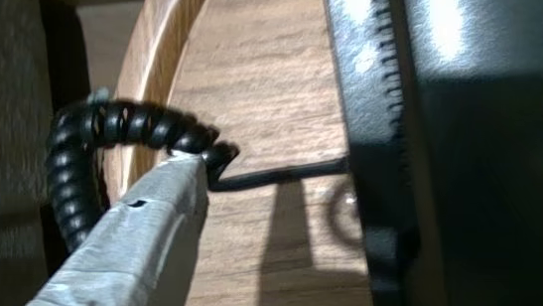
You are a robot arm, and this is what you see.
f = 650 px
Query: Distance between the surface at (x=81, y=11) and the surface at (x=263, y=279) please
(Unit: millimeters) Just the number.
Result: 747
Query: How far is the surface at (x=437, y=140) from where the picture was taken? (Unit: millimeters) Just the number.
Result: 139
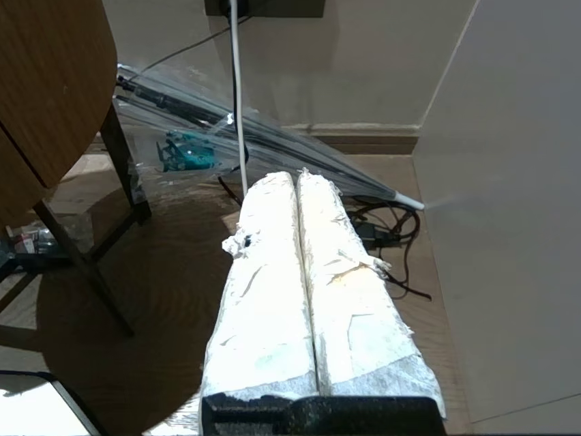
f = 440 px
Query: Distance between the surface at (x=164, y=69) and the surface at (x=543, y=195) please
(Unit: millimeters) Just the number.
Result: 595
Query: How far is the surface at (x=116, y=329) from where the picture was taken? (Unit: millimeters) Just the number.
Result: 720
